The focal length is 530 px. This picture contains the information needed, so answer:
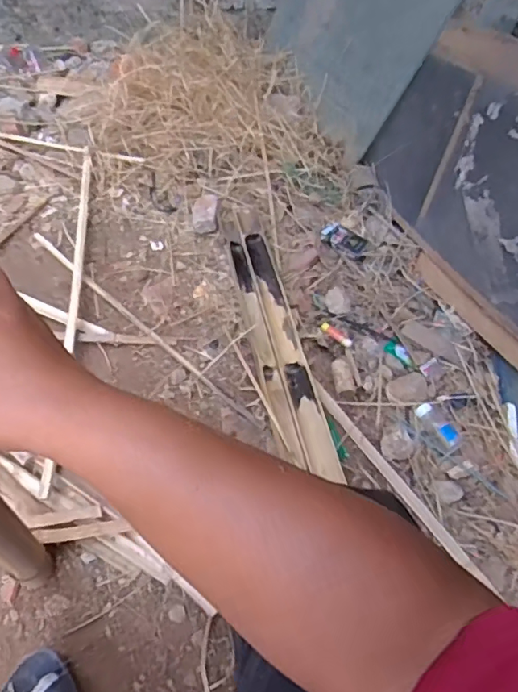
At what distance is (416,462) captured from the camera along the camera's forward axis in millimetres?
963

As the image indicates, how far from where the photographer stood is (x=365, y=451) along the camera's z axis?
97.4cm

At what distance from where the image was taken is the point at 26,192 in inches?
53.11

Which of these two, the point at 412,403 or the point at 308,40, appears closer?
the point at 412,403

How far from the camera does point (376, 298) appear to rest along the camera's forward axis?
1158 mm

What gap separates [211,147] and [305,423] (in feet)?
2.75

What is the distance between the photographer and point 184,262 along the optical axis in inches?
49.36

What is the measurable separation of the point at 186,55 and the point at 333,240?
0.73 m

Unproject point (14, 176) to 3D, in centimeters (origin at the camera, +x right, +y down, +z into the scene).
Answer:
(-63.2, -43.9, 137.1)

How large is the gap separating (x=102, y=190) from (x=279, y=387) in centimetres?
73.8

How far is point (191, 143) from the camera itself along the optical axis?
4.614 ft

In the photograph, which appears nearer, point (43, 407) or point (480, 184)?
point (43, 407)

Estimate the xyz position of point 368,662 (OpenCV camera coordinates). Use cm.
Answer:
(5.5, 15.9, 27.5)

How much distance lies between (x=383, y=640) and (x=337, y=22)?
1.69 m

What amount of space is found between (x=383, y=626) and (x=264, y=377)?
766 mm

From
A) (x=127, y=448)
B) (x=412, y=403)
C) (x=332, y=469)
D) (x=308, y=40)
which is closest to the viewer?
(x=127, y=448)

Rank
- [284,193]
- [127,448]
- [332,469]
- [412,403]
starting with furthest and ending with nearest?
[284,193], [412,403], [332,469], [127,448]

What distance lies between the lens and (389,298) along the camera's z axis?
3.793 feet

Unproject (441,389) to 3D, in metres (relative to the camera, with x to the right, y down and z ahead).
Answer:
(0.356, 0.085, 1.044)

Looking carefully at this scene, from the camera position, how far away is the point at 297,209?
4.346 ft

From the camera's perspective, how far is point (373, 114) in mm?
1415

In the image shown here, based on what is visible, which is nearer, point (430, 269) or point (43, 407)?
point (43, 407)

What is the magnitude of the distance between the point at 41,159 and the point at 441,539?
1315 mm
